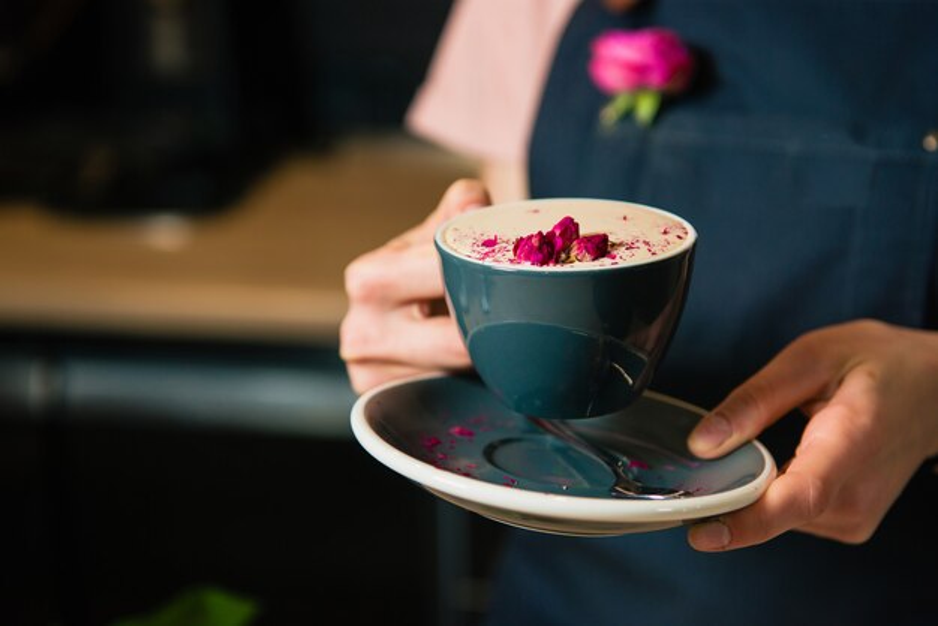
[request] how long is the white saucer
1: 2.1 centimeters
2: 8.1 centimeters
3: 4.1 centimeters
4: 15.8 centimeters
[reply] 4
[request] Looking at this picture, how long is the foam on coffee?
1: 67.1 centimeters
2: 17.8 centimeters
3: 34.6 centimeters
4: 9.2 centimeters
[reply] 4
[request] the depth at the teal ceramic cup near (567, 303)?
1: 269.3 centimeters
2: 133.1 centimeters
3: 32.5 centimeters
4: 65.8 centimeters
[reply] 4
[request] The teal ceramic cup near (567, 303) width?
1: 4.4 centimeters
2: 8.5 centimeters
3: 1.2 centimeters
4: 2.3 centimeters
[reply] 2
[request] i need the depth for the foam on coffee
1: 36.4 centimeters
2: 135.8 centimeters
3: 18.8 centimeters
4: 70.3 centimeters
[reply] 4
